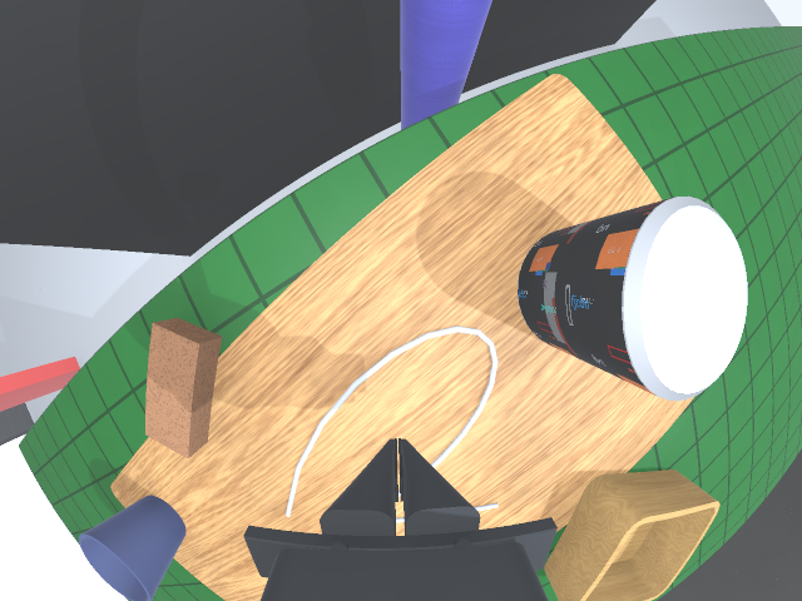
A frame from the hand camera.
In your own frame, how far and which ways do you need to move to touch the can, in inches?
You'd move 3 inches right, 3 inches up and 2 inches back.
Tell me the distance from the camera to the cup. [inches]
About 6 inches.
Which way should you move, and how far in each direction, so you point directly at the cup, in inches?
Move the gripper 8 inches left and 4 inches down.
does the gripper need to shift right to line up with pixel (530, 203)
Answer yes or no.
Yes.
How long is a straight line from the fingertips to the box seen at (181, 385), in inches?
roughly 5 inches
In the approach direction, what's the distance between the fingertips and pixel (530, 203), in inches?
2 inches forward.
